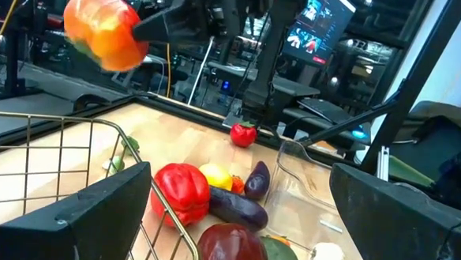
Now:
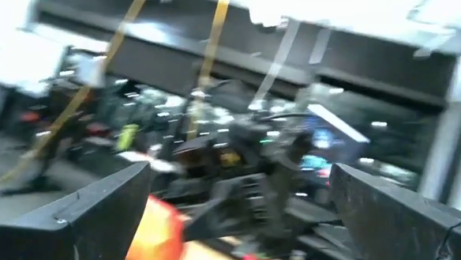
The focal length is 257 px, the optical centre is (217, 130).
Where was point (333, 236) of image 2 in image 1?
[316, 107]
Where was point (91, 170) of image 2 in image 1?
[68, 74]
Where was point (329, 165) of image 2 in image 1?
[316, 39]
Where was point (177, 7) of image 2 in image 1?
out of view
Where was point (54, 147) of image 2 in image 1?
[14, 44]
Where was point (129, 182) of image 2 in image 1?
on the gripper
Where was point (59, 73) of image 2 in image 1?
out of view
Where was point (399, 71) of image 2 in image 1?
out of view
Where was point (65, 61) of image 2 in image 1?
out of view
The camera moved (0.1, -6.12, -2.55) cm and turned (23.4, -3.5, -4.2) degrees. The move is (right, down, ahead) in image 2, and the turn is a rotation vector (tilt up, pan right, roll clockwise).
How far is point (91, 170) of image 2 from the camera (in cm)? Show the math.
Match in image 1: (68, 74)
Lens distortion: small
Without the rotation = (68, 74) rotated by (-23.4, 3.5, 4.2) degrees = (90, 171)
Parallax in x = 90 − 91 = -1 px, too small to triangulate
Estimated depth ≈ 363.0 cm
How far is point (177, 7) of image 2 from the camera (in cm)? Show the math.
Match in image 1: out of view, so can't triangulate
Estimated depth ≈ 330.9 cm
